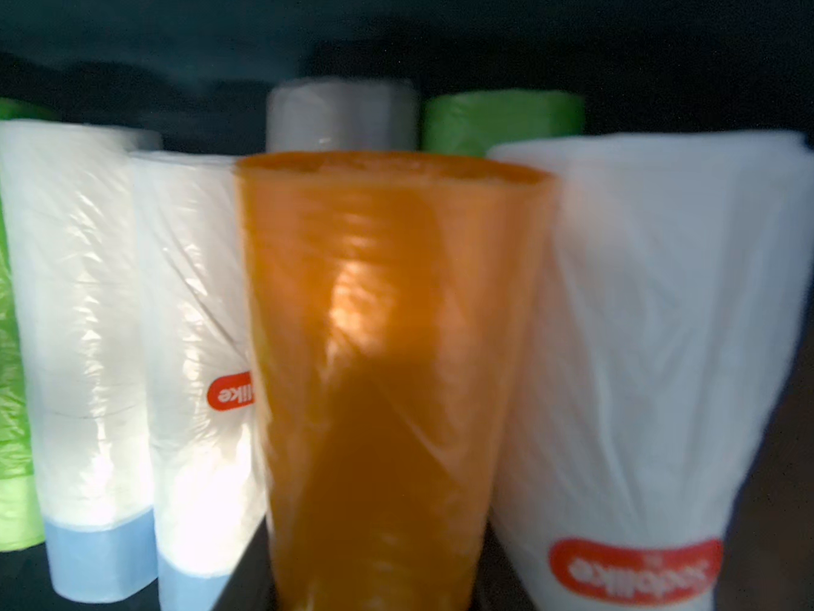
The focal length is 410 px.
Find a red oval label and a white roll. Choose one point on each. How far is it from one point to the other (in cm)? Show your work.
Red oval label: at (625, 576), depth ≈ 6.6 cm
White roll: at (326, 114), depth ≈ 9.9 cm
Difference in the image plane ≈ 9.7 cm
Depth difference = 9.9 - 6.6 = 3.3 cm
Straight-line distance = sqrt(difference in the image plane^2 + depth difference^2) = sqrt(9.7^2 + 3.3^2) = 10.2 cm
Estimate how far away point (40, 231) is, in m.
0.116
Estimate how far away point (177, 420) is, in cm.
12.0
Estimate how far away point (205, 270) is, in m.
0.111
